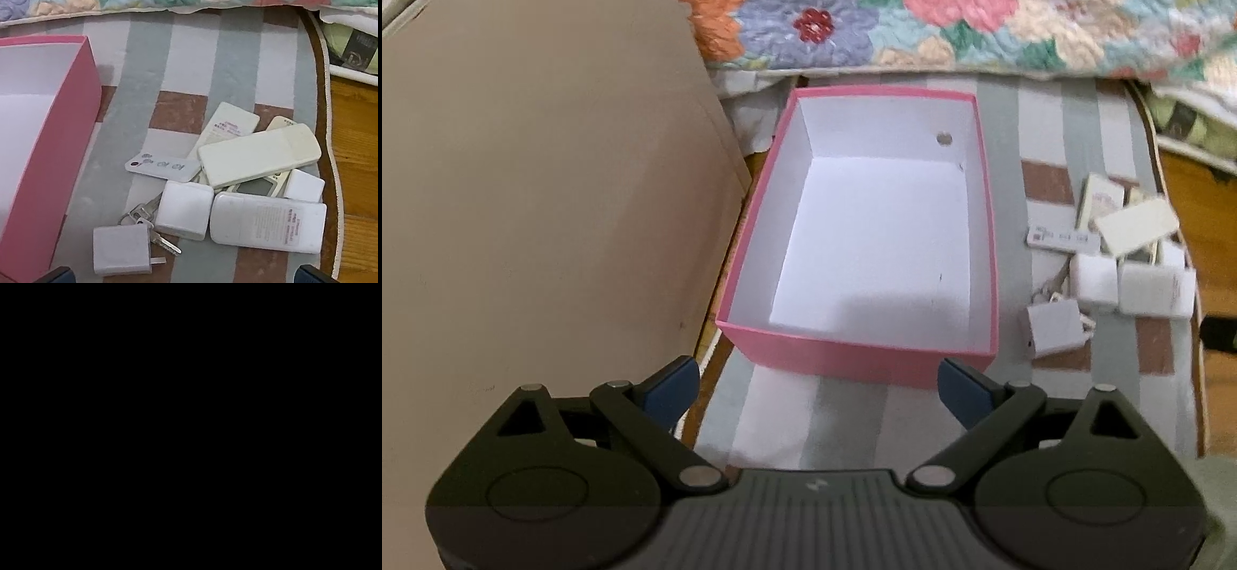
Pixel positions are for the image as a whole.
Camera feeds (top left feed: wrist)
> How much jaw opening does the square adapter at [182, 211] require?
roughly 5.2 centimetres
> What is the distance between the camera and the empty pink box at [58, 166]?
roughly 34.9 centimetres
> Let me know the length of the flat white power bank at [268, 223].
roughly 12.2 centimetres
